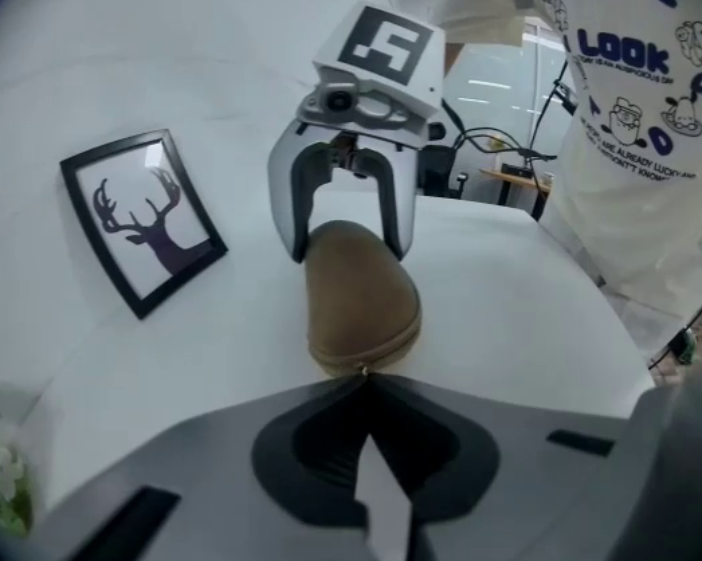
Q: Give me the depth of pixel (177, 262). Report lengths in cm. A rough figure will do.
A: About 22 centimetres from the camera.
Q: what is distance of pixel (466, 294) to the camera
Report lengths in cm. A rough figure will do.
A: I'd say 18 centimetres.
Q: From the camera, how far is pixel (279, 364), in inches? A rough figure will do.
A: Somewhere near 5 inches.
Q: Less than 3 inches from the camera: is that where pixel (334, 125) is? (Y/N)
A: N
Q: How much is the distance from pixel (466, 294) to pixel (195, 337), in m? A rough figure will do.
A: About 0.26 metres.
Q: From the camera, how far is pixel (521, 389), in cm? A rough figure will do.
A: Depth: 10 centimetres.
